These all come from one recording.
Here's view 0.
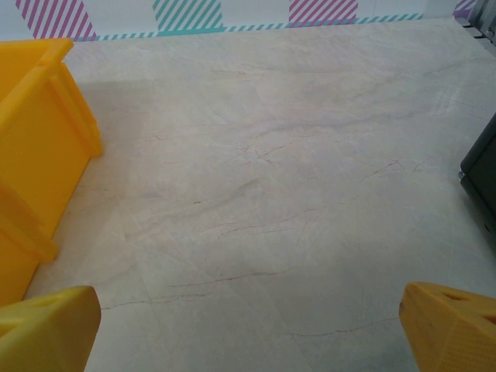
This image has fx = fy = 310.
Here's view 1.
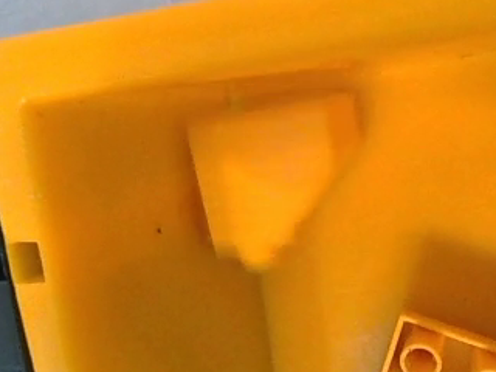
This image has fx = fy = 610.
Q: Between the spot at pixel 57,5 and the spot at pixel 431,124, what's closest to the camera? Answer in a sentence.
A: For the spot at pixel 57,5 versus the spot at pixel 431,124, closer to the camera is the spot at pixel 431,124.
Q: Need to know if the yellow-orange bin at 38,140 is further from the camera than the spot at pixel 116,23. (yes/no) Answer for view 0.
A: No.
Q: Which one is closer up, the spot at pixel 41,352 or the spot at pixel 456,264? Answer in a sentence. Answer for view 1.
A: Of the spot at pixel 456,264 and the spot at pixel 41,352, the one nearer the lens is the spot at pixel 41,352.
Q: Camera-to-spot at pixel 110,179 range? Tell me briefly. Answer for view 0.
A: The depth of the spot at pixel 110,179 is 22.3 centimeters.
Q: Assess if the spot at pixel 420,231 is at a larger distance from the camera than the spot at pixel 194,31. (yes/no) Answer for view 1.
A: Yes.
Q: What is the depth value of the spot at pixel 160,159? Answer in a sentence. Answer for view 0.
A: The z-distance from the camera to the spot at pixel 160,159 is 23.4 centimeters.
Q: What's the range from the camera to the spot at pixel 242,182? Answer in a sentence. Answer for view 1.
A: Looking through the camera, the spot at pixel 242,182 is about 13.1 centimeters away.
